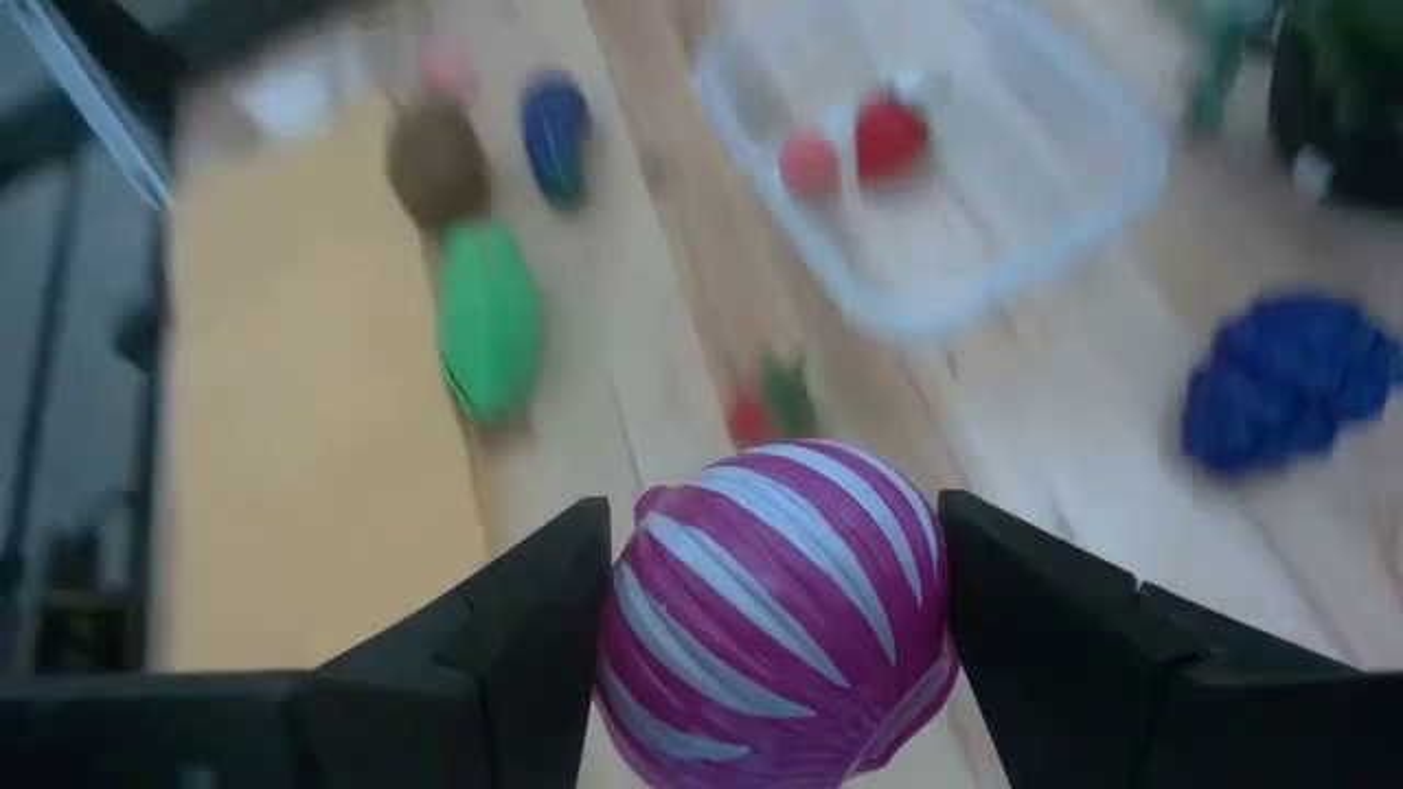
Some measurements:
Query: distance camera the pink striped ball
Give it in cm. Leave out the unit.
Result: 7.9
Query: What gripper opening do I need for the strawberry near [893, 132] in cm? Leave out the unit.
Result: 3.1
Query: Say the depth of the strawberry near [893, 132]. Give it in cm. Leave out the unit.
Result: 30.3
